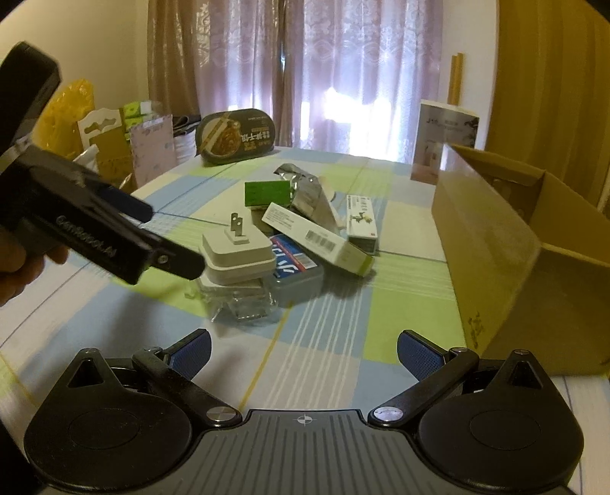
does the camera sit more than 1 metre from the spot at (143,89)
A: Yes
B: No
A: Yes

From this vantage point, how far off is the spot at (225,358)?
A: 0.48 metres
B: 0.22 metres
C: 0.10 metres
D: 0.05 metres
B: 0.22 metres

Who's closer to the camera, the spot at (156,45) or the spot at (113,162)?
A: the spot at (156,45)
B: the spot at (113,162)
B: the spot at (113,162)

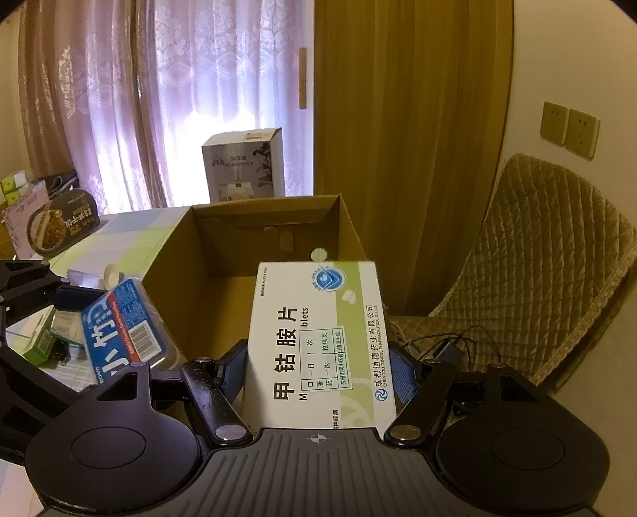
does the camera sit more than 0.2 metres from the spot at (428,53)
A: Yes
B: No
A: Yes

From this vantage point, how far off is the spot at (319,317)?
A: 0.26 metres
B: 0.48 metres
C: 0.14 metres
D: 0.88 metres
C: 0.14 metres

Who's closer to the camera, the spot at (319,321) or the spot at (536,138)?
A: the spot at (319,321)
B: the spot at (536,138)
A: the spot at (319,321)

